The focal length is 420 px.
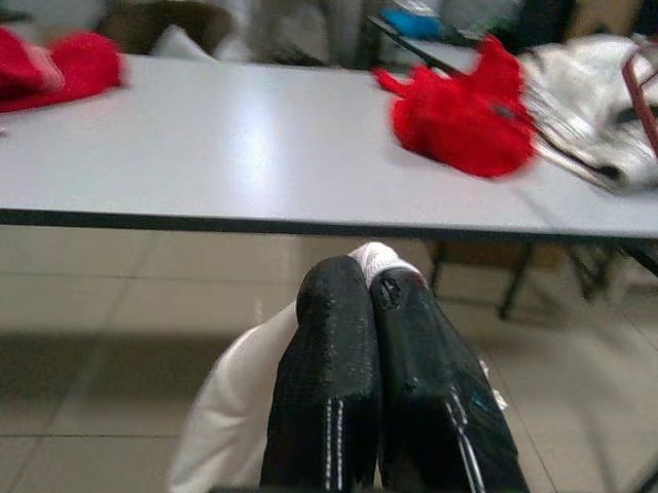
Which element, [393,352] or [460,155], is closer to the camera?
[393,352]

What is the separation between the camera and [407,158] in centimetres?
49.2

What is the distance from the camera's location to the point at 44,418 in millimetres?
903

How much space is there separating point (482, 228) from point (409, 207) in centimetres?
6.9

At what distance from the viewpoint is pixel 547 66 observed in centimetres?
65.3

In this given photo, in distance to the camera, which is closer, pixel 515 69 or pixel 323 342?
pixel 323 342

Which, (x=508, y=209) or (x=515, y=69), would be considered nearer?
(x=508, y=209)

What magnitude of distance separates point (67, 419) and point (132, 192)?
78.9cm

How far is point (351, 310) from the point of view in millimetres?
70

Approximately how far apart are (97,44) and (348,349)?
78.4cm

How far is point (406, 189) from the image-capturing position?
42.5cm

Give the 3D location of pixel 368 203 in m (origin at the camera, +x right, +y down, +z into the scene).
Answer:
(0.037, -0.042, 0.392)

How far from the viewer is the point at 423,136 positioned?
0.496 m

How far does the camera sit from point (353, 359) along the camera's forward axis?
0.060 meters

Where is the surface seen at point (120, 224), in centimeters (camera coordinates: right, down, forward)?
(-18.0, -2.1, 35.7)

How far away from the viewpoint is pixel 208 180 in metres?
0.404

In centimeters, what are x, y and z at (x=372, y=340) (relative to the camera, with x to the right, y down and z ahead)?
(0.7, 1.5, 6.5)

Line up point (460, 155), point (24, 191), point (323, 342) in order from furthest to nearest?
1. point (460, 155)
2. point (24, 191)
3. point (323, 342)

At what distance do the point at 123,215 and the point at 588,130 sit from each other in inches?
22.62

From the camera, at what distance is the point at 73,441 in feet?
2.858

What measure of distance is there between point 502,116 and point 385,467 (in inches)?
19.71

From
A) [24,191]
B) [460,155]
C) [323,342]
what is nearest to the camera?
[323,342]

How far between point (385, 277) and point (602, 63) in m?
0.731
